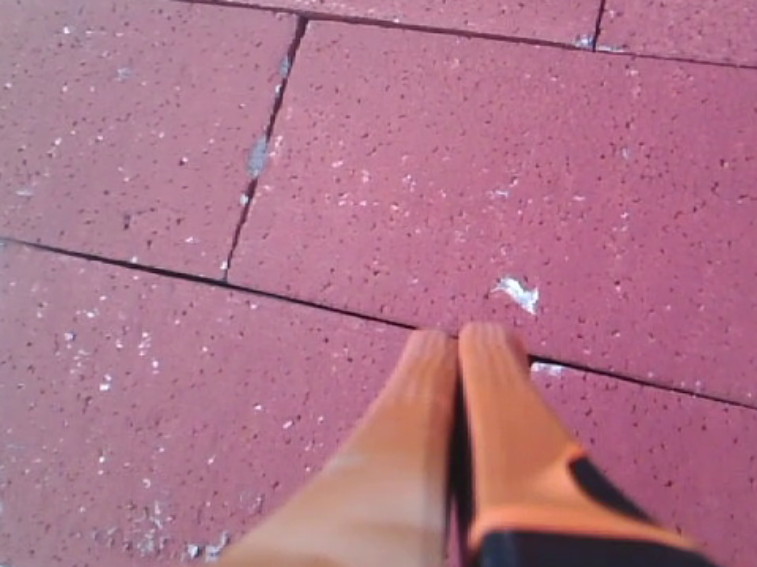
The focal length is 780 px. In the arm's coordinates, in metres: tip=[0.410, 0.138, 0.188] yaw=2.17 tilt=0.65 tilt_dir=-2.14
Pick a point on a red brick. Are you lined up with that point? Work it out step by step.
Red brick: at (694, 215)
Where the gripper would land if lowered straight down: (583, 374)
Offset right in the image ≈ 0.040 m
Offset up in the image ≈ 0.056 m
Image right, in the arm's axes = (cos(yaw), sin(yaw)) = (cos(2.17), sin(2.17)) = (-0.564, 0.826)
Image up, in the arm's axes = (-sin(yaw), cos(yaw)) = (-0.826, -0.564)
Move = offset right * image right + offset up * image up = 0.040 * (-0.564, 0.826) + 0.056 * (-0.826, -0.564) = (-0.069, 0.001) m
Target = tip + move = (0.410, 0.138) + (-0.069, 0.001) = (0.341, 0.139) m
Length of the move = sqrt((-0.069)^2 + 0.001^2) = 0.069 m
Lined up (within 0.02 m)? 0.069 >= 0.02, so no
